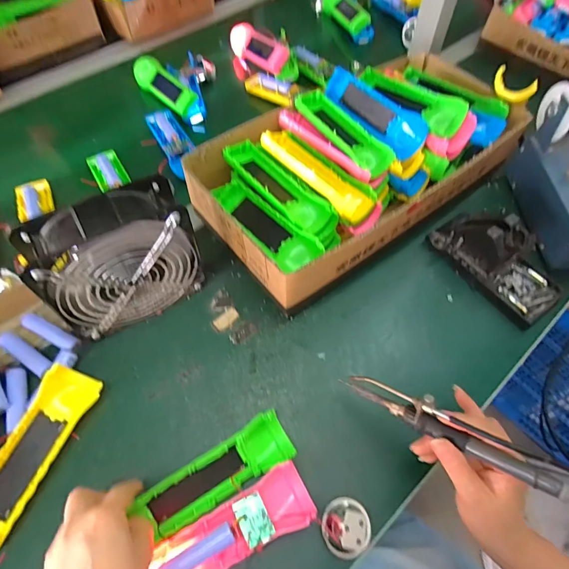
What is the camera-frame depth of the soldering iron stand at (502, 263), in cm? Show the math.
Edges: (456, 216), (555, 306)
True size parallel to the image plane ≈ 16.0 cm
Size in the image = √((555 - 456)² + (306 - 216)²) = 134 px
Focal length ≈ 380 px
Depth = focal length · true size / size in the image = 380 · 16.0 / 134 = 45.4 cm
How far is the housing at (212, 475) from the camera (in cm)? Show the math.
Edges: (130, 514), (279, 419)
True size parallel to the image plane ≈ 16.1 cm
Size in the image = √((279 - 130)² + (514 - 419)²) = 177 px
Depth = focal length · true size / size in the image = 380 · 16.1 / 177 = 34.6 cm
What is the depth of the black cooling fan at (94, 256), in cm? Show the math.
Edges: (20, 280), (190, 218)
True size parallel to the image plane ≈ 18.8 cm
Size in the image = √((190 - 20)² + (280 - 218)²) = 181 px
Depth = focal length · true size / size in the image = 380 · 18.8 / 181 = 39.5 cm
